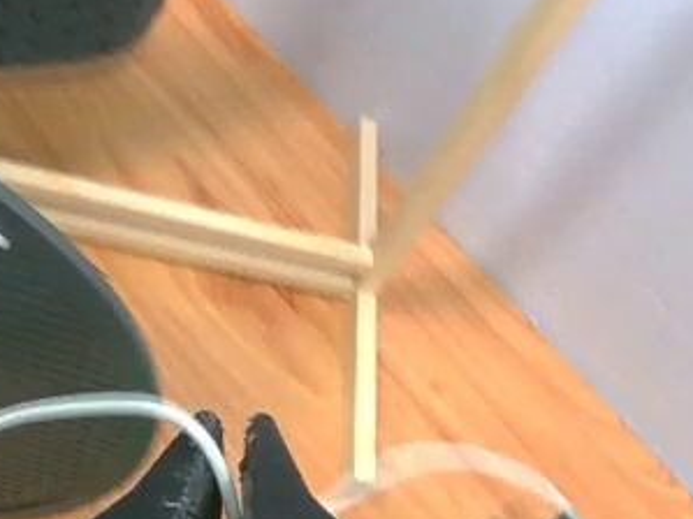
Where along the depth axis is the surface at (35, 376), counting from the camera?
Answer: Its depth is about 21.3 centimetres.
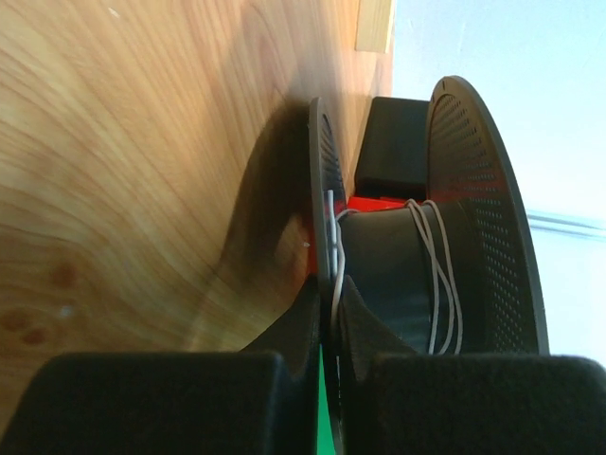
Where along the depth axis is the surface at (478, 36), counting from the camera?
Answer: Its depth is about 48.5 centimetres.
